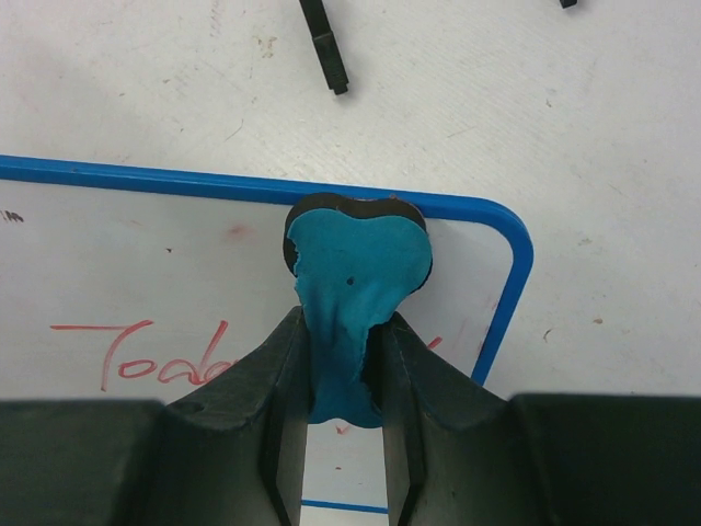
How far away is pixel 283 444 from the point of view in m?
0.08

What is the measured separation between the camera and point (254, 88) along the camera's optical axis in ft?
1.04

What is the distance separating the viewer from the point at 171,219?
143mm

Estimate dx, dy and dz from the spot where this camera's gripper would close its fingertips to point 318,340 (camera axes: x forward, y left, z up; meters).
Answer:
(-0.025, 0.007, -0.002)

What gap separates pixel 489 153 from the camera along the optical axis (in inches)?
11.29

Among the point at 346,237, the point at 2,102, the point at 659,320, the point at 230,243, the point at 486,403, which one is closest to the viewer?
the point at 486,403

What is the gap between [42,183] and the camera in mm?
137

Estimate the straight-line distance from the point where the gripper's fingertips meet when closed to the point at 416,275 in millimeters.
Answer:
39

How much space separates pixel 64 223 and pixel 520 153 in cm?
24.1

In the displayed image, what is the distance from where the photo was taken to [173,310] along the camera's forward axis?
0.17 m

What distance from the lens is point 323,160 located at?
30.2cm

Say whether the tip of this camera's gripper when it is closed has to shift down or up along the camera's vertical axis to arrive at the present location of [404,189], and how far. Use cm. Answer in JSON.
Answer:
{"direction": "up", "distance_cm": 6.3}

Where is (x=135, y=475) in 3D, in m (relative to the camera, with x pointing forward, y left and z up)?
(0.035, 0.016, -0.016)

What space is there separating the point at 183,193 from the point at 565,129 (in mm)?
236

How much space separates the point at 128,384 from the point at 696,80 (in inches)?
13.58

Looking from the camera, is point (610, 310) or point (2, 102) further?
point (2, 102)

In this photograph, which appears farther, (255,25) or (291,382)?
(255,25)

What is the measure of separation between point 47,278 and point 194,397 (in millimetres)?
114

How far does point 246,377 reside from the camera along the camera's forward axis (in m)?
0.09

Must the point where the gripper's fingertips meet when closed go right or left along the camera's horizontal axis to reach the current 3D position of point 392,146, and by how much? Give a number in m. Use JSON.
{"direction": "right", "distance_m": 0.028}

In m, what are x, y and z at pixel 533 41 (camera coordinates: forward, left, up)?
(0.291, -0.114, 0.137)

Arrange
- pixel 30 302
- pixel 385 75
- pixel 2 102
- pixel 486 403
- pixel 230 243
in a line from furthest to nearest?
pixel 2 102
pixel 385 75
pixel 30 302
pixel 230 243
pixel 486 403

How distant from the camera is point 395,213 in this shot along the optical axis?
0.388ft

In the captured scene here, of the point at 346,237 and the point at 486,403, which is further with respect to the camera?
the point at 346,237

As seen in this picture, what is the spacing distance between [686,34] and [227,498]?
34.9 cm

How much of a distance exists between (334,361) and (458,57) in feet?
0.79

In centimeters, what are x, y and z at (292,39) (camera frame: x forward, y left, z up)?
(31.6, 3.8, 14.9)
